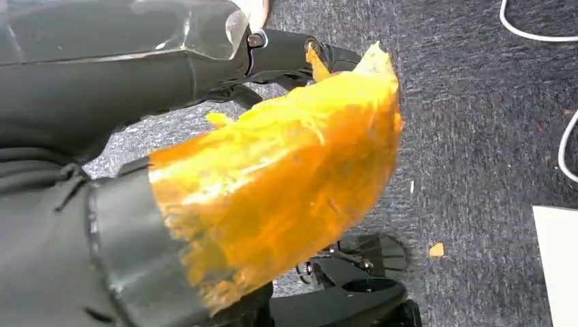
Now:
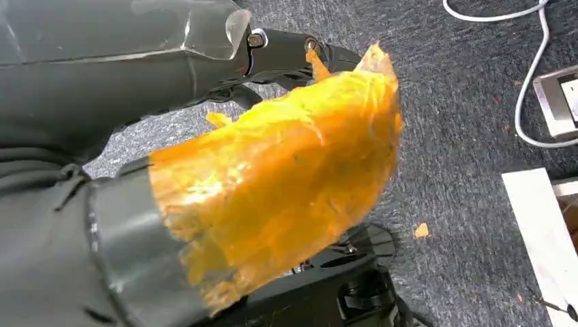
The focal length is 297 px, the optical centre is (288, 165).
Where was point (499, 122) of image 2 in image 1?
[540, 151]
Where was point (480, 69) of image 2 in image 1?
[529, 91]
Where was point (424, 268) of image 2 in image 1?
[433, 288]
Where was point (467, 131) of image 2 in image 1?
[503, 156]
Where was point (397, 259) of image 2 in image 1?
[405, 274]
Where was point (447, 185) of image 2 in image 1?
[471, 208]
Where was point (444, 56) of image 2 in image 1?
[490, 72]
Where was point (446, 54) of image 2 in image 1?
[493, 70]
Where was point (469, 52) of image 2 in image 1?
[520, 71]
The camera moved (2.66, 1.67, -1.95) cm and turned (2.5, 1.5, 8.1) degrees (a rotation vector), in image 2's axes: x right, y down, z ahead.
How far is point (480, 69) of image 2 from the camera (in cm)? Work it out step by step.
In image 1: (529, 91)
Lens distortion: small
Without the rotation = (529, 91) rotated by (-2.5, -1.5, -8.1) degrees = (502, 74)
Shift in x = 502 - 480 = 22 px
Pixels from centre = 502 - 288 = 214 px
Depth = (focal length · move right - pixels from centre · move ahead) / shift = (297 · 2.66 - 214 · (-1.95)) / 22 = (790.02 - (-417.3)) / 22 = 1207.32 / 22 = 54.9 cm
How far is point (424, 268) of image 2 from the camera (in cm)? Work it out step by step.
In image 1: (433, 288)
Lens distortion: small
Without the rotation = (433, 288) rotated by (-2.5, -1.5, -8.1) degrees = (443, 280)
Shift in x = 443 - 424 = 19 px
Pixels from centre = 443 - 288 = 155 px
Depth = (focal length · move right - pixels from centre · move ahead) / shift = (297 · 2.66 - 155 · (-1.95)) / 19 = (790.02 - (-302.25)) / 19 = 1092.27 / 19 = 57.5 cm
